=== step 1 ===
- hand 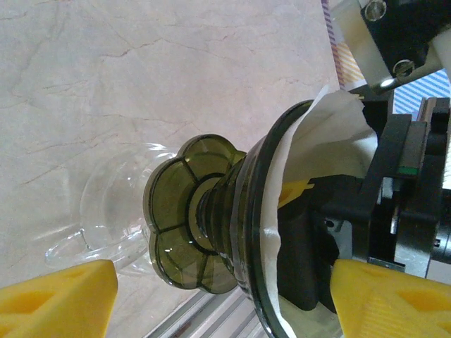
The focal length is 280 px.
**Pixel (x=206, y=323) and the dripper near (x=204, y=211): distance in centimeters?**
19.4 cm

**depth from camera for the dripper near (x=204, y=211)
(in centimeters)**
14.9 cm

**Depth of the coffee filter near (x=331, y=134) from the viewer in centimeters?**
12.3 cm

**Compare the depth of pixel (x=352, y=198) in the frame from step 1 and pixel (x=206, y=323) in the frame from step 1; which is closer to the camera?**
pixel (x=352, y=198) in the frame from step 1

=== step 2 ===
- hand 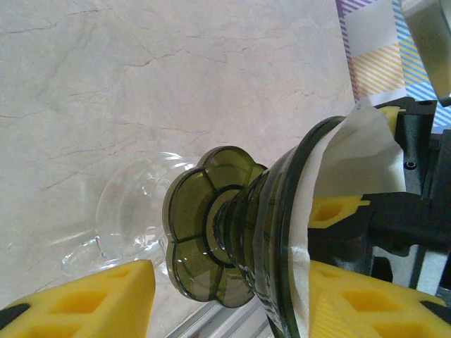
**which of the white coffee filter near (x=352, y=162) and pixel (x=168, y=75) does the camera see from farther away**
pixel (x=168, y=75)

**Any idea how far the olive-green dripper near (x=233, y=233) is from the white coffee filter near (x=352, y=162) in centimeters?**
6.4 cm

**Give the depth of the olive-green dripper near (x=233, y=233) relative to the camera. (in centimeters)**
13.4 cm

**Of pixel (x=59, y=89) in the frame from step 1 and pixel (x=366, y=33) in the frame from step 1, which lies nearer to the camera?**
pixel (x=366, y=33) in the frame from step 1

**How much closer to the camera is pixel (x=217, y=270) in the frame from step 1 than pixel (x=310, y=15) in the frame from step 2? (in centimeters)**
29.3 cm

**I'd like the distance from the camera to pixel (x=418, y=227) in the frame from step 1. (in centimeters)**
8.3 cm

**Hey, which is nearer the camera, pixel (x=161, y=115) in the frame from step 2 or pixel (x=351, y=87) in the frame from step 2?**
pixel (x=161, y=115) in the frame from step 2

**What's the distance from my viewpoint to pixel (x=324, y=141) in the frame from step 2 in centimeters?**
9.6 cm

